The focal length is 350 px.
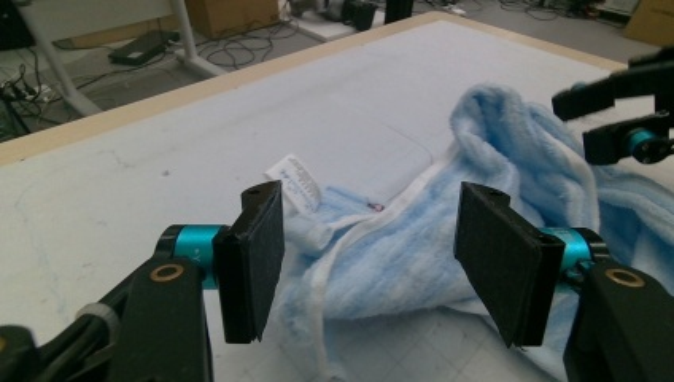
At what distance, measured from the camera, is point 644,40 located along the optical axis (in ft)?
7.654

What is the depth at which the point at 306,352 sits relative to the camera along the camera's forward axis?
0.174 m

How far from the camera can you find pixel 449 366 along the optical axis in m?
0.174

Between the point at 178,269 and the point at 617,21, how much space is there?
11.929ft

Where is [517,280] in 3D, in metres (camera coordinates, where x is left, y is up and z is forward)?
(-0.039, -0.020, 0.075)

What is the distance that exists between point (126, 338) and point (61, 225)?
0.241 metres

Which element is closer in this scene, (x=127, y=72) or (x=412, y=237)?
(x=412, y=237)

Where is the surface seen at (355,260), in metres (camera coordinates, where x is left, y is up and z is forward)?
(-0.009, -0.035, 0.176)

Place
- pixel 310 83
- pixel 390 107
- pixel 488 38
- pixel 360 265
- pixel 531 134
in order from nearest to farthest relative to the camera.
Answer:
pixel 360 265, pixel 531 134, pixel 390 107, pixel 310 83, pixel 488 38

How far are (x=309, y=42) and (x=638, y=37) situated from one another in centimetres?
225.3

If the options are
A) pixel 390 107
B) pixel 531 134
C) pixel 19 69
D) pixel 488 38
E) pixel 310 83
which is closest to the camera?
pixel 531 134

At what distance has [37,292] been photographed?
0.197 m

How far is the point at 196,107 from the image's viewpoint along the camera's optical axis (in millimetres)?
352

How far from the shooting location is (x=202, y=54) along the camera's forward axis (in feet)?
6.582

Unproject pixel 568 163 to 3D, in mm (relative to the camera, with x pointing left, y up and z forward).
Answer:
(-128, 15, 190)

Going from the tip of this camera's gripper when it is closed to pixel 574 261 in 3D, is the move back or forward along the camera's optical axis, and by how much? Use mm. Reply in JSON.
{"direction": "back", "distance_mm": 39}

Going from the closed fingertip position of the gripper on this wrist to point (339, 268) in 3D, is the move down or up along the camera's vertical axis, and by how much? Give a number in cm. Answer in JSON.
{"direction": "down", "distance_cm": 3.1}

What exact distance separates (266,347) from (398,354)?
0.068 m

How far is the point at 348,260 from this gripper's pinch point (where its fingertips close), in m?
0.069

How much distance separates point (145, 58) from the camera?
1.877 metres

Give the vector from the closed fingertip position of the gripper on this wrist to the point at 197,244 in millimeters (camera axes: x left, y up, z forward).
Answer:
(41, -4, -37)

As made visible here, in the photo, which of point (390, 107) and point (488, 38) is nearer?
point (390, 107)

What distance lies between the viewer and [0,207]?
0.800 ft

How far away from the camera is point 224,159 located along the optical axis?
0.952ft

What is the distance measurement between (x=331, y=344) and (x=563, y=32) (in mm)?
3105

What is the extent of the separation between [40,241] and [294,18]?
253.3 centimetres
